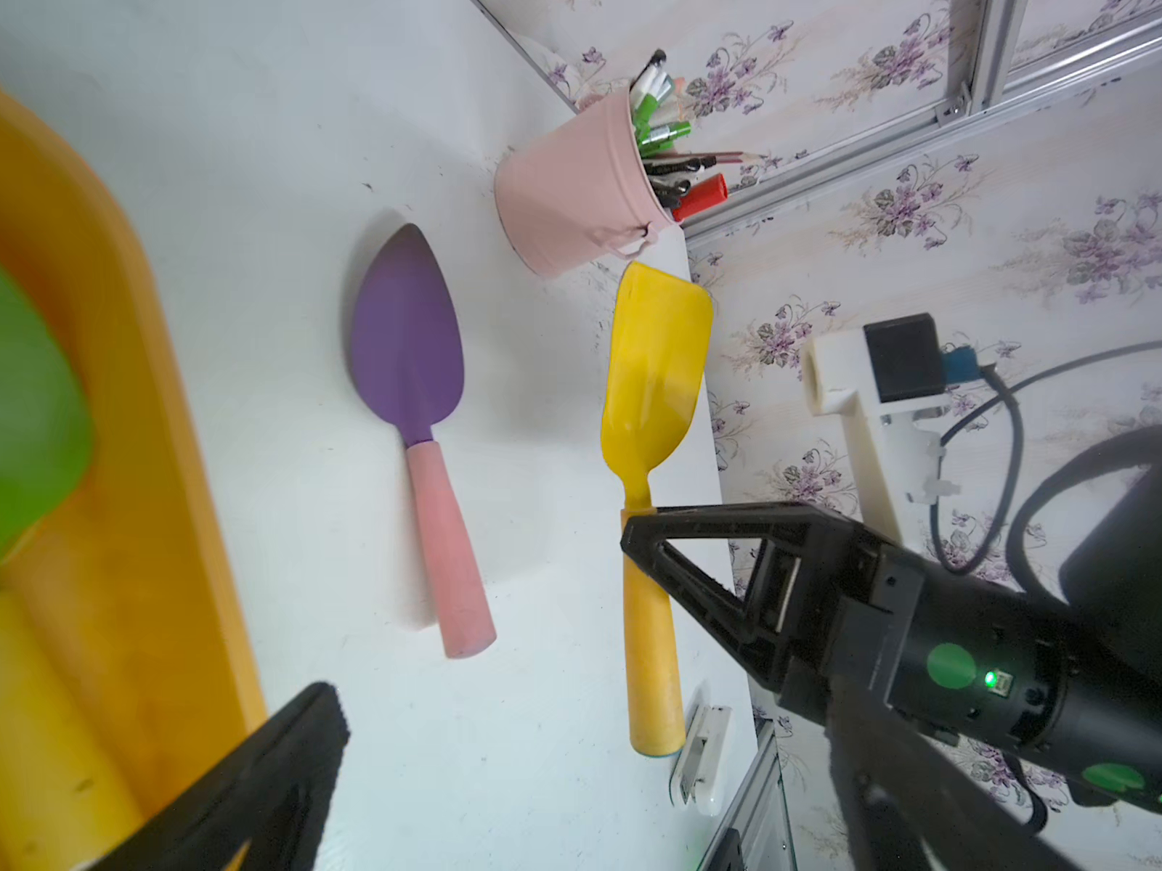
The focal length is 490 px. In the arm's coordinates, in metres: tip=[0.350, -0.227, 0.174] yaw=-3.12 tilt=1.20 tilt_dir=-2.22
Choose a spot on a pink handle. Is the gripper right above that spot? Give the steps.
Pink handle: pixel (451, 567)
Going straight down, the gripper lands at: (215, 667)
Offset right in the image ≈ 0.084 m
Offset up in the image ≈ 0.039 m
Image right, in the arm's axes = (cos(yaw), sin(yaw)) = (cos(-3.12), sin(-3.12)) = (-1.000, -0.022)
Image up, in the arm's axes = (-sin(yaw), cos(yaw)) = (0.022, -1.000)
Move = offset right · image right + offset up · image up = 0.084 · (-1.000, -0.022) + 0.039 · (0.022, -1.000) = (-0.083, -0.041) m
Goal = tip + move = (0.350, -0.227) + (-0.083, -0.041) = (0.267, -0.268) m
Distance to move = √((-0.083)² + (-0.041)²) = 0.093 m
Lined up (within 0.02 m)? 0.093 ≥ 0.02, so no
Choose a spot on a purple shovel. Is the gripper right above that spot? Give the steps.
Purple shovel: pixel (407, 346)
Going straight down, the gripper lands at: (215, 667)
Offset right in the image ≈ 0.055 m
Offset up in the image ≈ 0.148 m
Image right, in the arm's axes = (cos(yaw), sin(yaw)) = (cos(-3.12), sin(-3.12)) = (-1.000, -0.022)
Image up, in the arm's axes = (-sin(yaw), cos(yaw)) = (0.022, -1.000)
Move = offset right · image right + offset up · image up = 0.055 · (-1.000, -0.022) + 0.148 · (0.022, -1.000) = (-0.052, -0.149) m
Goal = tip + move = (0.350, -0.227) + (-0.052, -0.149) = (0.298, -0.376) m
Distance to move = √((-0.052)² + (-0.149)²) = 0.158 m
Lined up (within 0.02 m)? 0.158 ≥ 0.02, so no
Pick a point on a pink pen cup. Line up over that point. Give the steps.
Pink pen cup: pixel (577, 201)
Going straight down, the gripper lands at: (215, 667)
Offset right in the image ≈ 0.130 m
Offset up in the image ≈ 0.272 m
Image right, in the arm's axes = (cos(yaw), sin(yaw)) = (cos(-3.12), sin(-3.12)) = (-1.000, -0.022)
Image up, in the arm's axes = (-sin(yaw), cos(yaw)) = (0.022, -1.000)
Move = offset right · image right + offset up · image up = 0.130 · (-1.000, -0.022) + 0.272 · (0.022, -1.000) = (-0.124, -0.275) m
Goal = tip + move = (0.350, -0.227) + (-0.124, -0.275) = (0.226, -0.502) m
Distance to move = √((-0.124)² + (-0.275)²) = 0.302 m
Already lined up (within 0.02 m)? 0.302 ≥ 0.02, so no
